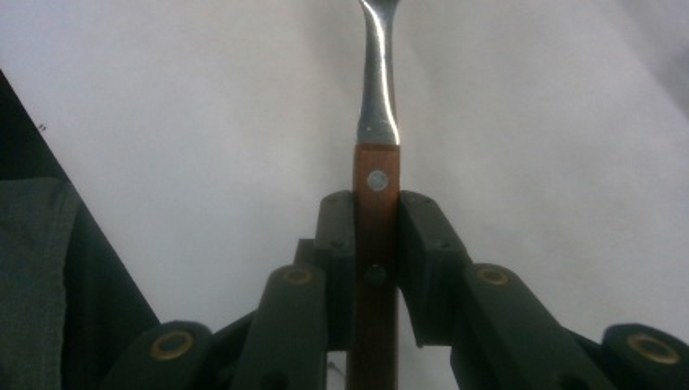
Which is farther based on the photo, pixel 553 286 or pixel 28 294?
pixel 28 294

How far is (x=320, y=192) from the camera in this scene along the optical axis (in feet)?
0.46

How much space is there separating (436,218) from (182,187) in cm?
10.3

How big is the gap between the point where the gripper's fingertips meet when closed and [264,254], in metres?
0.05

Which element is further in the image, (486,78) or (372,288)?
(486,78)

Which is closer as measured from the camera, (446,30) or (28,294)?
(446,30)

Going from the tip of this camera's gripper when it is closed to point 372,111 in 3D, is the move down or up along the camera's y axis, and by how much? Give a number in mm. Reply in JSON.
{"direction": "up", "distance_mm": 27}

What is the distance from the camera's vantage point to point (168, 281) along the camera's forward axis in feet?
0.45

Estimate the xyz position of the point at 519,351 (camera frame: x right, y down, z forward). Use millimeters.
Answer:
(25, 22, 49)

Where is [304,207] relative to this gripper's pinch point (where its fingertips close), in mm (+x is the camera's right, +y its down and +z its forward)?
(-24, -2, 26)

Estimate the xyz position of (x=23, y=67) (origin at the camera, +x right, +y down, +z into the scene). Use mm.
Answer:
(-131, -52, 143)

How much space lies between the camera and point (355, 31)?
0.14 meters

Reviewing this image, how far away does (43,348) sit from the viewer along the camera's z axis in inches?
7.15

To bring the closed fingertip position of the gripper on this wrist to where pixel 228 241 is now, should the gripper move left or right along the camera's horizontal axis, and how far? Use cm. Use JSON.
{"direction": "left", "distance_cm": 5.4}

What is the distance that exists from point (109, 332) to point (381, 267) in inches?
6.67

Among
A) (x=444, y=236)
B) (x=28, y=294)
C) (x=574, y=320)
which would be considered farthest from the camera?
(x=28, y=294)

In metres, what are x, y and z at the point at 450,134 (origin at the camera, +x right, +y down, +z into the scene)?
(0.043, -0.024, 0.141)

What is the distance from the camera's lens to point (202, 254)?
0.14 metres

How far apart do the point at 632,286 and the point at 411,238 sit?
0.12m

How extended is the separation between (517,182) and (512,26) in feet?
0.21

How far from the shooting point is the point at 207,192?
0.14m

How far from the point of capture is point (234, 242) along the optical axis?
0.14 metres

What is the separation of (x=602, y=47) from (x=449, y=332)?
0.14m

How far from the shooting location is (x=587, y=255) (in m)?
0.14

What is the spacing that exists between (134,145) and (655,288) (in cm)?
21.3

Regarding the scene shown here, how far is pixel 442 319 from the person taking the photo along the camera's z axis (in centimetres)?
7.1

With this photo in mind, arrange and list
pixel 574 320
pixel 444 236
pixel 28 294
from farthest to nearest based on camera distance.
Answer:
pixel 28 294 > pixel 574 320 > pixel 444 236
